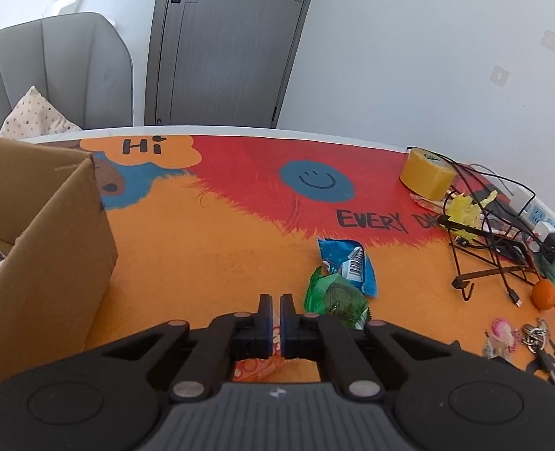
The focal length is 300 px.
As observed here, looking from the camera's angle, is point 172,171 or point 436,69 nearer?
point 172,171

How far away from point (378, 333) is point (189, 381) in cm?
5.9

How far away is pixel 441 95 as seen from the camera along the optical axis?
2.493 feet

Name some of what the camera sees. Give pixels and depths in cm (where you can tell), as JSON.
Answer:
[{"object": "green packet", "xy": [336, 294], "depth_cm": 18.7}, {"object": "cardboard box", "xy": [50, 250], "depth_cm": 10.0}, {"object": "thin orange-printed snack packet", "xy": [255, 367]}]

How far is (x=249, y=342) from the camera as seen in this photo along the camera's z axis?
9.4 centimetres

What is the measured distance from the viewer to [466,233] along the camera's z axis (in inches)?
13.54

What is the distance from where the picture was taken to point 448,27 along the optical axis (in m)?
0.67

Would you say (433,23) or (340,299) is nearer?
(340,299)

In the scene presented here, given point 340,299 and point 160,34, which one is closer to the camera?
point 340,299

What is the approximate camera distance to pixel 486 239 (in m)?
0.35

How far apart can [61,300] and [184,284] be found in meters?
0.10

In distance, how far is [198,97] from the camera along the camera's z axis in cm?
167.2

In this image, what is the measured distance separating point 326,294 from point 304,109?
1575mm

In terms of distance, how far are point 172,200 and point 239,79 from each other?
1659 mm

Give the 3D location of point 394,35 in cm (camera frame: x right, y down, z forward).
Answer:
(43.7, -70.9, 89.2)

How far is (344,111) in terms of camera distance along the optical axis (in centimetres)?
125.2

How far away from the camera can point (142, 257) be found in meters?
0.21

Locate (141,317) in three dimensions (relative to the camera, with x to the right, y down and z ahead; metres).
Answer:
(-0.090, 0.060, 0.177)
